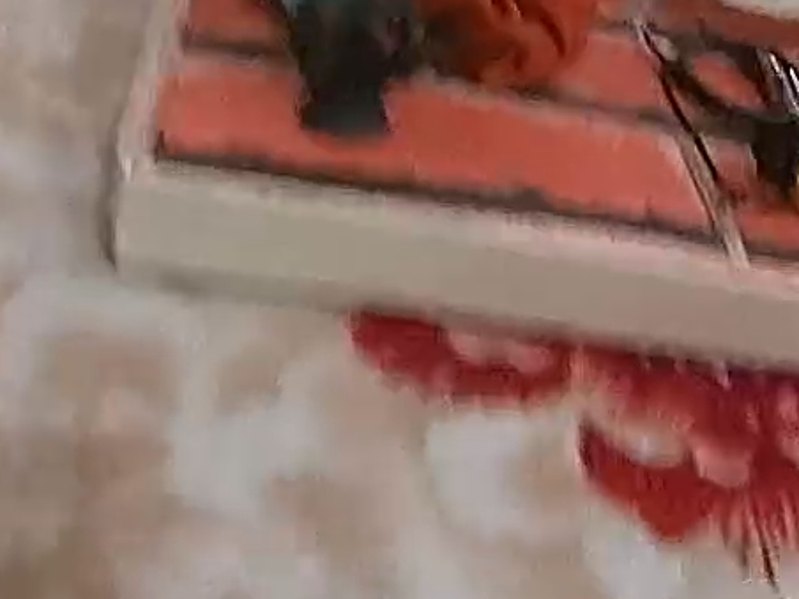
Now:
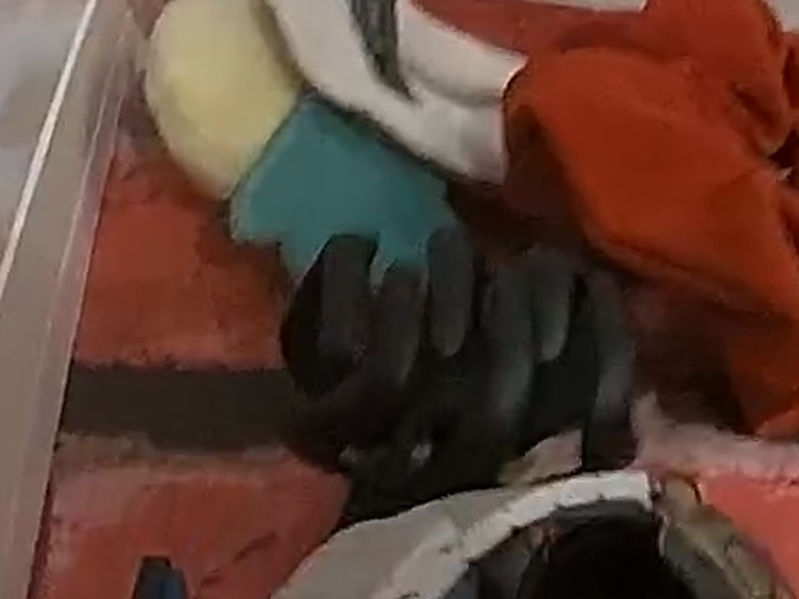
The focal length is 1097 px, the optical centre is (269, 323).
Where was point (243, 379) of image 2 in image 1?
[262, 44]
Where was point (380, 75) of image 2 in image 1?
out of view
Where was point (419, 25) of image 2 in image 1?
out of view
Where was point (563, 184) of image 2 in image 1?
out of view
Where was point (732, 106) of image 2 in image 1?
out of view
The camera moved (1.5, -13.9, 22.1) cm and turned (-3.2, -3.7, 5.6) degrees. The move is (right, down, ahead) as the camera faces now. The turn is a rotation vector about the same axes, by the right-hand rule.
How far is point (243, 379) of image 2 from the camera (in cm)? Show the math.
Match in image 1: (262, 44)
Lens distortion: small
Corrected for the turn = (262, 44) rotated by (3.2, 3.7, -5.6) degrees = (303, -24)
Shift in y = -24 - 379 = -403 px
Pixels from centre = -24 - 323 = -347 px
Depth = (focal length * move down - pixels from centre * move ahead) / shift = (1097 * (-13.9) - (-347) * 22.1) / (-403) = (-15248.3 - (-7668.7)) / (-403) = -7579.6 / (-403) = 18.8 cm
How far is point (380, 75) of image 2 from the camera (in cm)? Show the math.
Match in image 1: out of view, so can't triangulate
Estimated depth ≈ 18.3 cm
